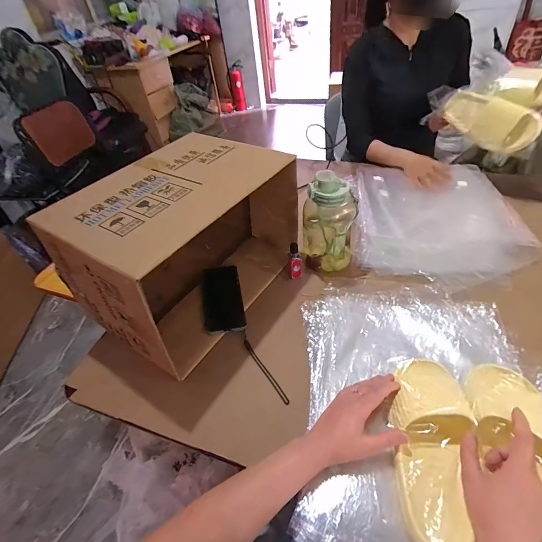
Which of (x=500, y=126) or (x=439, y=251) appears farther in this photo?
(x=500, y=126)

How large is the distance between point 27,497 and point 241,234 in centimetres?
115.8

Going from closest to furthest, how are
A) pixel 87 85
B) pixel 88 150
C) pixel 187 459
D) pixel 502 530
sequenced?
pixel 502 530 < pixel 187 459 < pixel 88 150 < pixel 87 85

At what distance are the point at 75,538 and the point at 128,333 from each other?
2.954ft

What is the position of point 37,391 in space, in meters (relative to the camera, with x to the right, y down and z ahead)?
(-0.990, 0.510, 1.388)

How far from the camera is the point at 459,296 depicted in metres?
0.64

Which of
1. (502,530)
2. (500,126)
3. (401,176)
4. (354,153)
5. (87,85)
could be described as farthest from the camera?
(87,85)

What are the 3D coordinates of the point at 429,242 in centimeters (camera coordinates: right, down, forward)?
(36.4, -6.4, 74.9)

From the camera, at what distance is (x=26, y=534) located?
3.313 feet

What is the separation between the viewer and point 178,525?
381 millimetres

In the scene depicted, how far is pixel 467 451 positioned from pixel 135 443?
1030 millimetres

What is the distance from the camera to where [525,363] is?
0.52 metres

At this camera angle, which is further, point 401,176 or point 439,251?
point 401,176

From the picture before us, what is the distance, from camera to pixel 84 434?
4.062 feet

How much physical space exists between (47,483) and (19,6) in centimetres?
261.3

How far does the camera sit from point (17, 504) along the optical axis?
3.509 ft

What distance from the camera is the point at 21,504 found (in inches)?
42.24

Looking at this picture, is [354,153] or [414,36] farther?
[354,153]

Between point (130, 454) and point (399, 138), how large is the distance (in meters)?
1.38

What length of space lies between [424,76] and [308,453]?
111.3 cm

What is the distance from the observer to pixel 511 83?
80.2 centimetres

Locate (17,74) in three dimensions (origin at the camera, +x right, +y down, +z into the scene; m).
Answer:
(-1.272, -0.984, 1.640)

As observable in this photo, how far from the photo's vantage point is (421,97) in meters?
1.04
